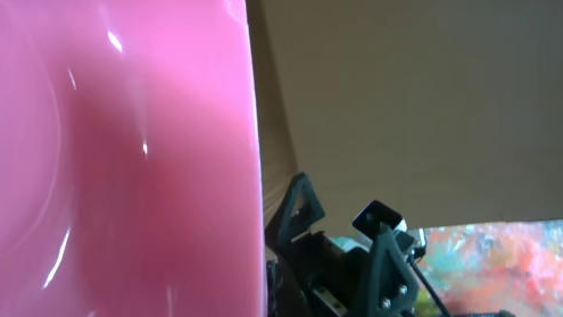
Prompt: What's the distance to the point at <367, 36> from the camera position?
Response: 81.7 centimetres

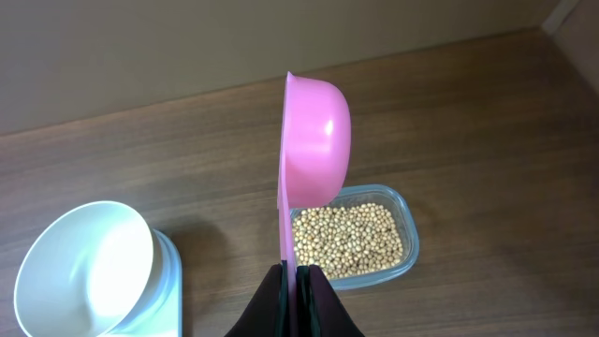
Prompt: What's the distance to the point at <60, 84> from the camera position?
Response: 52.9 centimetres

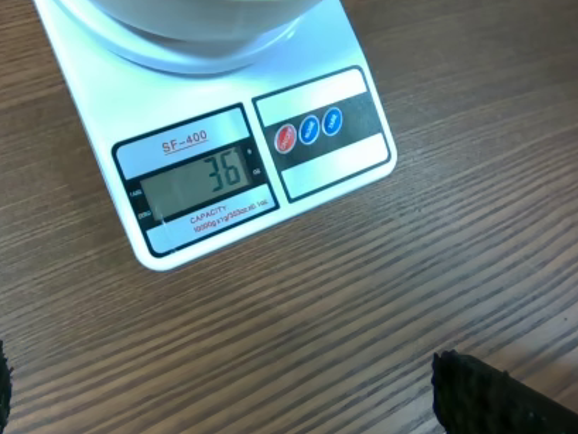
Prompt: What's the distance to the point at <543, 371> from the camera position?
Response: 29.5 centimetres

